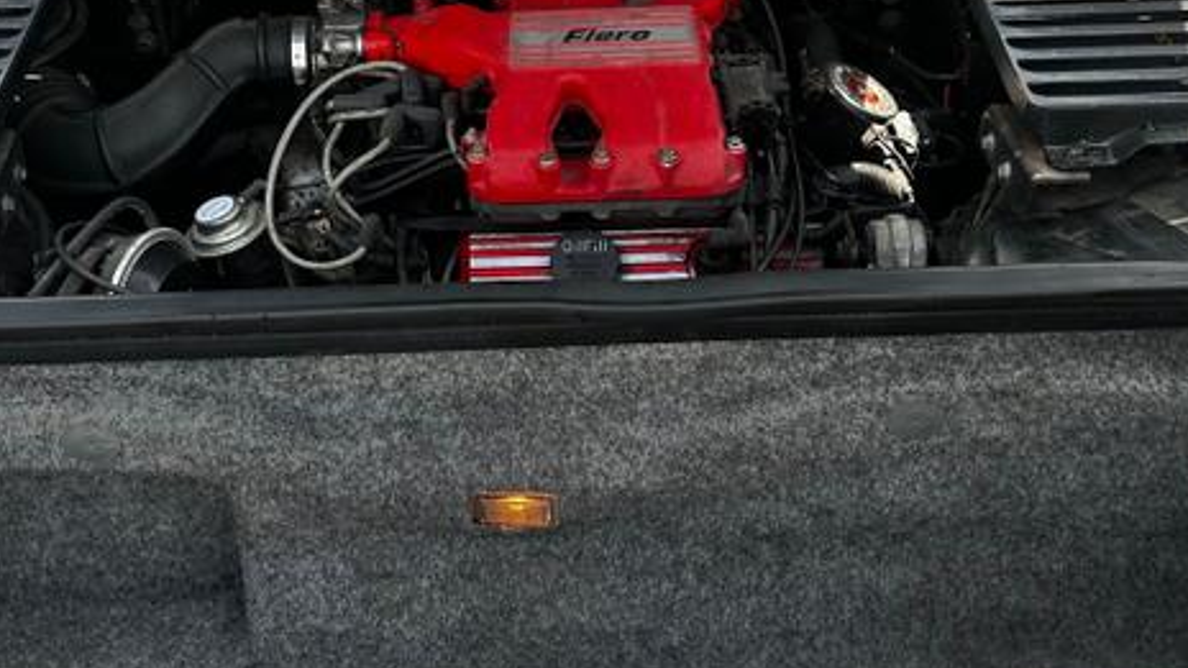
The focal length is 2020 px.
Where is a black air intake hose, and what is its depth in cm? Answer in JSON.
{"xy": [162, 108], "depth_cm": 147.9}
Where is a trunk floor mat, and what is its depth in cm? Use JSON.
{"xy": [472, 620], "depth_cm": 137.6}
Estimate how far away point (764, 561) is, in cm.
135.3
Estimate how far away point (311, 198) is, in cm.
143.0
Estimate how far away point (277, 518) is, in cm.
134.3
